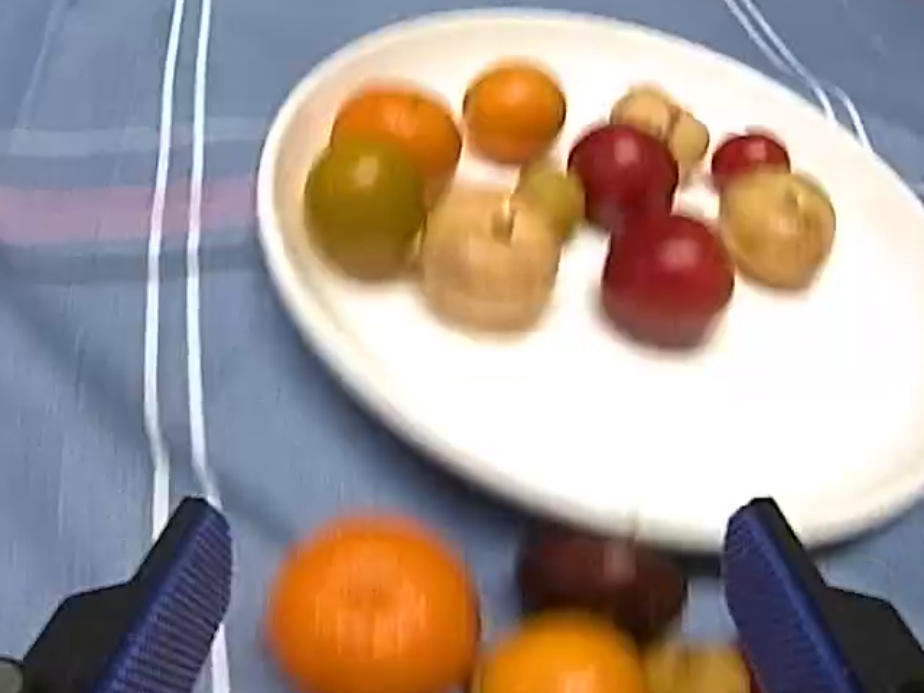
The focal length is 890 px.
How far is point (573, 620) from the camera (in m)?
0.188
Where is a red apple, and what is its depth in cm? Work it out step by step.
Location: (666, 276)
Endpoints: (646, 345), (689, 216)
Apparent span = sqrt((689 - 646)^2 + (345 - 216)^2) = 136 px
Actual span ≈ 4.2 cm
Depth = focal length * actual span / apparent span = 890 * 4.2 / 136 = 27.5 cm
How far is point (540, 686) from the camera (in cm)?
17.3
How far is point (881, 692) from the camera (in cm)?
7.4
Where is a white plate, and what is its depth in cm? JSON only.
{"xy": [836, 432], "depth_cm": 27.0}
